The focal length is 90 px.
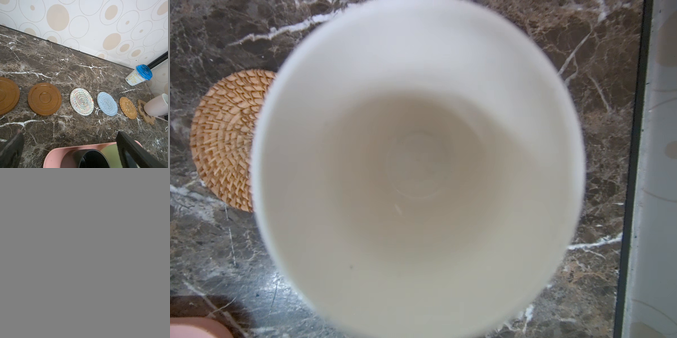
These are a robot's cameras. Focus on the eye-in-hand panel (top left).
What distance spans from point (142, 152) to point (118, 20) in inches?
22.29

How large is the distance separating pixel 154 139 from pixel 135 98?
7.67 inches

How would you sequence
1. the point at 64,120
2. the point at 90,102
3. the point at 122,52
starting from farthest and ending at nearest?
the point at 122,52, the point at 90,102, the point at 64,120

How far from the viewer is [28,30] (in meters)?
0.43

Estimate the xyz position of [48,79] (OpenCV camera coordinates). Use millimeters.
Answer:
(-138, -16, 344)

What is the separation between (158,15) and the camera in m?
0.53

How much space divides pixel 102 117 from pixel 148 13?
1.697 feet

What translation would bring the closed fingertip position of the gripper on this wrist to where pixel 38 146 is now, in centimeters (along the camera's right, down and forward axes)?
(-10.4, 10.2, 13.6)

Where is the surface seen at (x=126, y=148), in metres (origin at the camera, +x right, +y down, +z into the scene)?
(0.035, 0.052, 0.087)

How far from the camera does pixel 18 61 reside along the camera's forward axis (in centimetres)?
31.5

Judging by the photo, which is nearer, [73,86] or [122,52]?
[73,86]

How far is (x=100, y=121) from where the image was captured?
0.38m

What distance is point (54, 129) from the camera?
270 millimetres

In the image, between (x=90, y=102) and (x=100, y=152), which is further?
(x=90, y=102)

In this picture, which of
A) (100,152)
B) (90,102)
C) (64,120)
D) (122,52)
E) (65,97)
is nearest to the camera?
(100,152)

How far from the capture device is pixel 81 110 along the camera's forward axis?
34.7 centimetres

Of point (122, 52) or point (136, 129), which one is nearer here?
point (136, 129)

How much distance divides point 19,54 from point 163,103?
0.64 meters

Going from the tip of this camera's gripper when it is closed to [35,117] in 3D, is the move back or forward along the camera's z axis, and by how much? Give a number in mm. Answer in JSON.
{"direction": "forward", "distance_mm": 164}

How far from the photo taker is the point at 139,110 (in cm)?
53.5

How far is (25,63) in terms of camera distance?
0.33 m

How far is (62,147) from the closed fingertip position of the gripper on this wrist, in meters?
0.21

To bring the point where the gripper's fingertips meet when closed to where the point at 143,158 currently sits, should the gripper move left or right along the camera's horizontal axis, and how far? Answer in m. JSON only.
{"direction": "right", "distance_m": 0.053}

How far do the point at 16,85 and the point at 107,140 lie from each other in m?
0.35

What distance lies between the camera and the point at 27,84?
0.961 feet

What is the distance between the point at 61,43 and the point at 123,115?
0.47m

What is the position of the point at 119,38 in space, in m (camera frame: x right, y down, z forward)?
(0.203, -0.250, 0.591)
